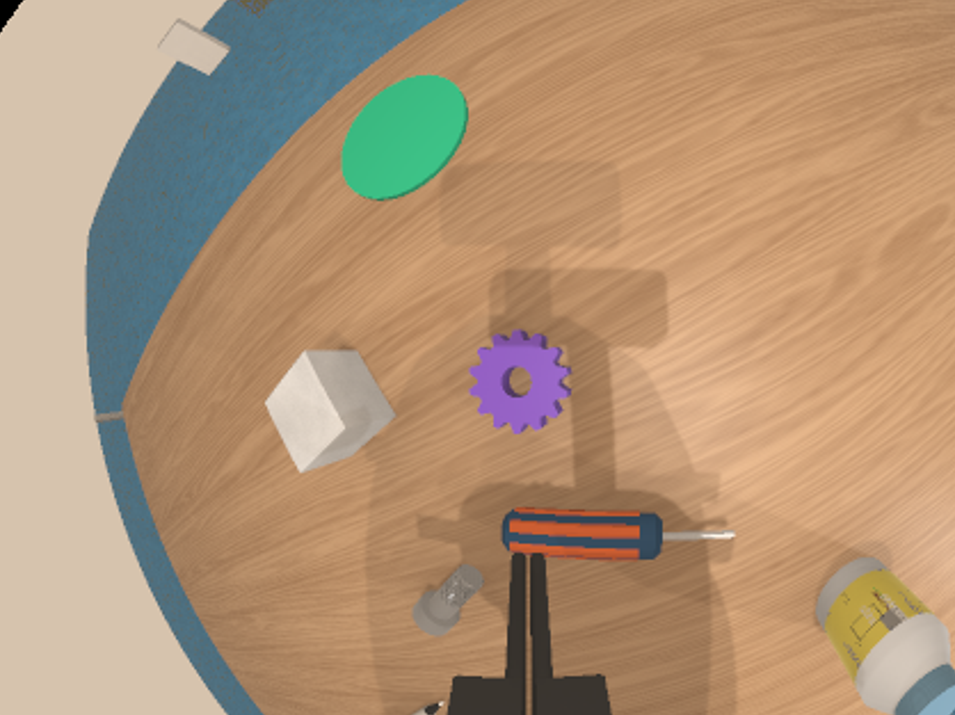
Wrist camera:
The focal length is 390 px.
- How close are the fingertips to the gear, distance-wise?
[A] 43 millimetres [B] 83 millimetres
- B
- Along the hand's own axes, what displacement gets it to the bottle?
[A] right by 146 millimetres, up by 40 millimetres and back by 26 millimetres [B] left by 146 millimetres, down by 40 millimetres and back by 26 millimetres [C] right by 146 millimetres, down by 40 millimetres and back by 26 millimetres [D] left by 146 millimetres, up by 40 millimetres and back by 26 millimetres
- C
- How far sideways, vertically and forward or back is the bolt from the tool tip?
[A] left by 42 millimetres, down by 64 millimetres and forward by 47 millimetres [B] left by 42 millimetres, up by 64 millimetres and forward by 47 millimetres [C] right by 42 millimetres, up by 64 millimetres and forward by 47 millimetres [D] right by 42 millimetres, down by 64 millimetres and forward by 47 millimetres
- A
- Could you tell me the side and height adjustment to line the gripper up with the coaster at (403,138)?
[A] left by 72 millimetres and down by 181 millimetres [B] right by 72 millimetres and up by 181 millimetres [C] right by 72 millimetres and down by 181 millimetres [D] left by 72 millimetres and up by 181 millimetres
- D
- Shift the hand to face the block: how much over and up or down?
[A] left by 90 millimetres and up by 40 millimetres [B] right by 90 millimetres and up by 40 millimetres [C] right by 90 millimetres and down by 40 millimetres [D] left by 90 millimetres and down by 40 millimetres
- A
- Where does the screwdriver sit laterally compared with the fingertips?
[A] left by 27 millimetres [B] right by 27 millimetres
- B
